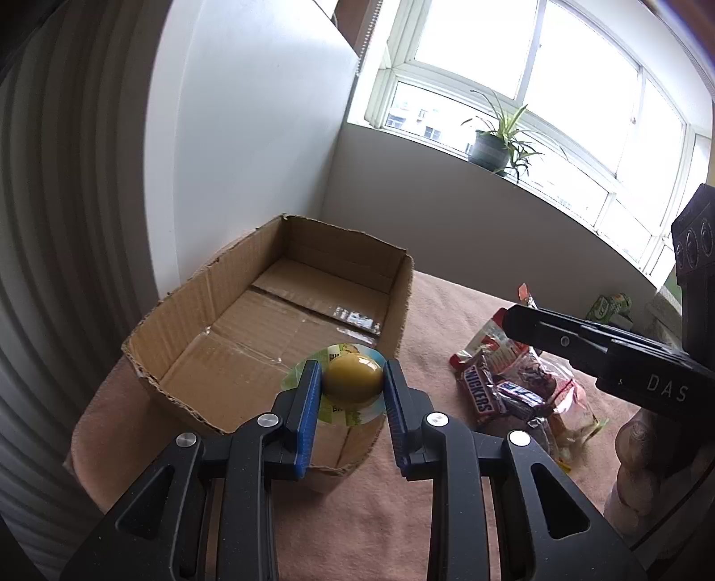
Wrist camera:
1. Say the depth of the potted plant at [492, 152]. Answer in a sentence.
It's 68.1 cm away.
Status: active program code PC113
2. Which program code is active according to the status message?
The active program code is PC113.
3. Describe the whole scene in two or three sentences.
An open cardboard box sits on a pink cloth, with a pile of wrapped snacks to its right and a gripper holding a rounded golden item in front. Behind them are a pale panel and a grey wall, with a potted plant on the sill of a bright window. Another black device marked DAS comes in from the right, held by a hand.
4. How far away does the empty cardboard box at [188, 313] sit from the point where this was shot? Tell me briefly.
Maybe 20.0 cm.
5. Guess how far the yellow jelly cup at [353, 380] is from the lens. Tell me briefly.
Approximately 10.9 cm.
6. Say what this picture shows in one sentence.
A gripper with blue-tipped fingers holds a small, rounded golden item in front of an open cardboard box on a pink cloth.
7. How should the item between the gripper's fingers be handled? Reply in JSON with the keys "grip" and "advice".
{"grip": "gentle, from both sides", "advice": "Keep the pressure light so it is not crushed, and lower it before letting go."}
